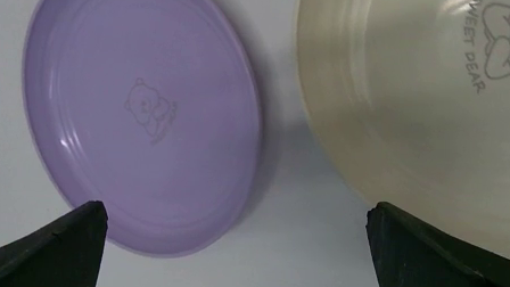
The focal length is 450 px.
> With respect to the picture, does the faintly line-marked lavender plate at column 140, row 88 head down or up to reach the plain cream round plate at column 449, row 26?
up
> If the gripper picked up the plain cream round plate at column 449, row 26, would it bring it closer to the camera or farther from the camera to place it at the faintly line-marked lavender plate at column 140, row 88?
farther
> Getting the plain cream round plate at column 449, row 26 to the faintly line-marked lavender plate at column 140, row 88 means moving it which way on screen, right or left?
left
